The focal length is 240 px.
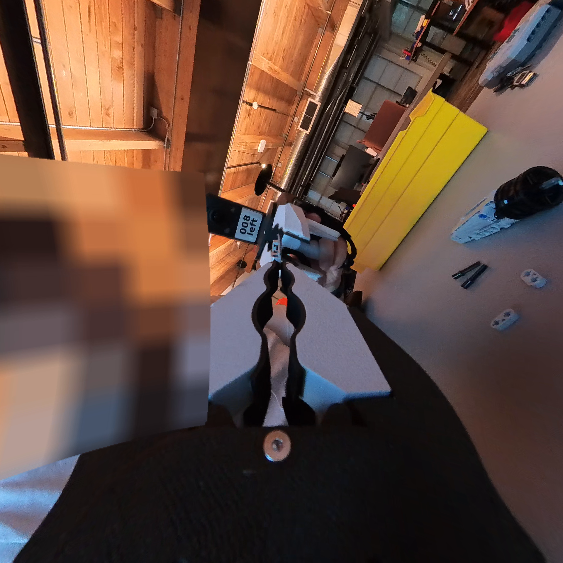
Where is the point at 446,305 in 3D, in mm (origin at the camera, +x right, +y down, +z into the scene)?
(149, 21, 213)

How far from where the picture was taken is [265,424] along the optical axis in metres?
0.332

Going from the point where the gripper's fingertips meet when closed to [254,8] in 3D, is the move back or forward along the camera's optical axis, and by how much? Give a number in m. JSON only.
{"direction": "forward", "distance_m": 2.354}

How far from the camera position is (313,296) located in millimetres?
101

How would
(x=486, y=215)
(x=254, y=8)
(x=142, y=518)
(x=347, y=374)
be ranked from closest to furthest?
(x=142, y=518) → (x=347, y=374) → (x=486, y=215) → (x=254, y=8)

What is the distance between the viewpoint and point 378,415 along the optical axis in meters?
0.059

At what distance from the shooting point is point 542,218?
166 mm

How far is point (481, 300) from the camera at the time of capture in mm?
176

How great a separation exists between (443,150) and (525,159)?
166 millimetres

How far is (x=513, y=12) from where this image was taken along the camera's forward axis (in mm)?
2641

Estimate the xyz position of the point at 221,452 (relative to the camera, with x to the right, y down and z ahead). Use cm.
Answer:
(-1.3, 3.6, 4.9)

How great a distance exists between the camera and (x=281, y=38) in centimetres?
417.4

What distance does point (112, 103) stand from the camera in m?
2.443

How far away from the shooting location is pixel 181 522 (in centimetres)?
4.0

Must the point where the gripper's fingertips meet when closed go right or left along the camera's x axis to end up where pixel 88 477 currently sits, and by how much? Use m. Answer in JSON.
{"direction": "left", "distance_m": 0.038}

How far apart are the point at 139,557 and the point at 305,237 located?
154 mm

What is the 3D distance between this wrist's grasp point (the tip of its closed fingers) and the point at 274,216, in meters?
0.120

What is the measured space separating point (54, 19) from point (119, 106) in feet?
2.466

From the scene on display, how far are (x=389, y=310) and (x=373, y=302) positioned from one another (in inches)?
3.31

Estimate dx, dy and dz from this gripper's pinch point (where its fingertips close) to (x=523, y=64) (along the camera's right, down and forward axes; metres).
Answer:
(0.352, -0.300, 0.188)

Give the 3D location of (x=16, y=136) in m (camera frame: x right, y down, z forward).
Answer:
(-2.048, -1.122, 1.828)

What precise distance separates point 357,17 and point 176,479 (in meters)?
7.222

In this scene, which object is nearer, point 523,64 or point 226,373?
point 226,373

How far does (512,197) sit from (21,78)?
8.661 feet

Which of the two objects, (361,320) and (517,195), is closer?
(361,320)

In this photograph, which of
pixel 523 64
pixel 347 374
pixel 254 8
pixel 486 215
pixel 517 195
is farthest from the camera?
pixel 254 8

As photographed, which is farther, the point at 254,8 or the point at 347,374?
the point at 254,8
